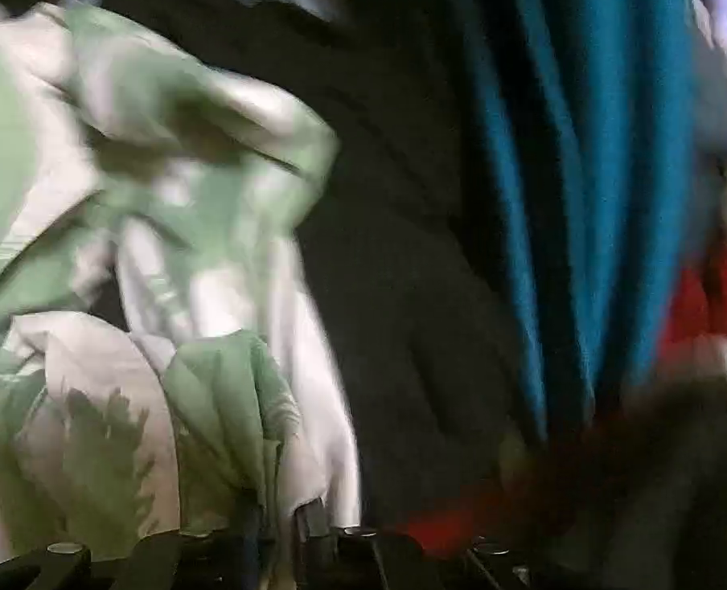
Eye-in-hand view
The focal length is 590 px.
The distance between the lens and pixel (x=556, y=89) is 0.269 m.
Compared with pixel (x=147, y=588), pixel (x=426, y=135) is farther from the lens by 0.216 m.
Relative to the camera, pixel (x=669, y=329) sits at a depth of 0.394 m.
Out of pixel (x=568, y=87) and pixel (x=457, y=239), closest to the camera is pixel (x=568, y=87).
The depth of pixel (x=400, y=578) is 0.077 m.
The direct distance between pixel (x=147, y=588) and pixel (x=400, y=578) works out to 0.035 m.
